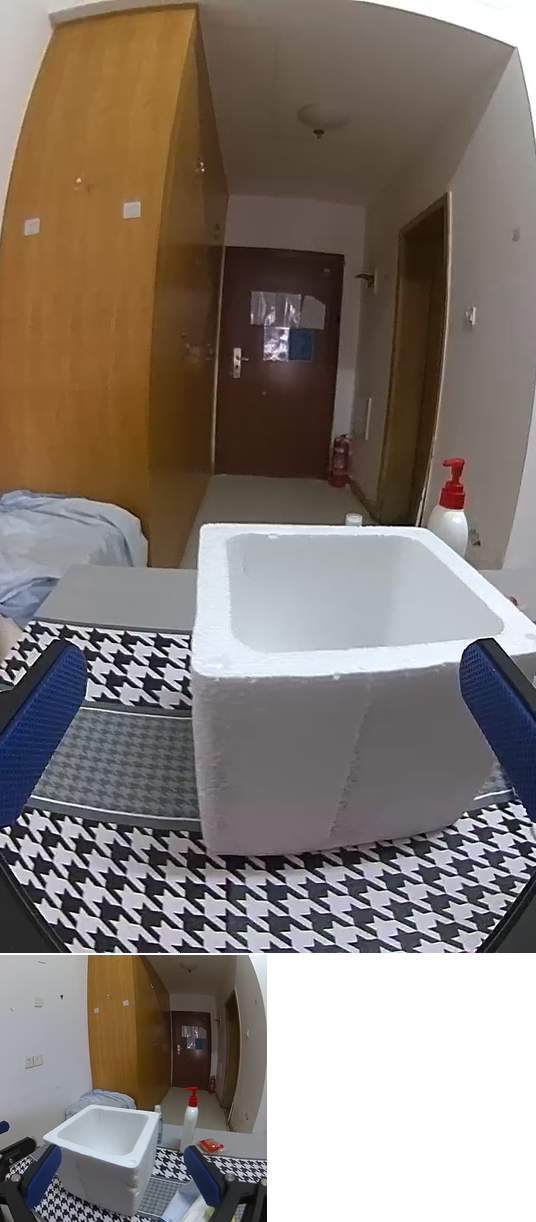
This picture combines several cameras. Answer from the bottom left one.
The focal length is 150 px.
<question>Is point (50, 1050) farther from the camera than the blue face mask seen at (180, 1207), or is it the other way around?</question>
<answer>Point (50, 1050)</answer>
<question>Determine whether point (184, 1171) is positioned farther from the camera than point (71, 1025).</question>
<answer>No</answer>
<question>Compute the depth of point (71, 1158) in camera coordinates.</question>
<answer>0.199 metres</answer>
<question>Looking at this photo, is point (101, 1048) farther from the camera than point (188, 1095)?</question>
<answer>No</answer>
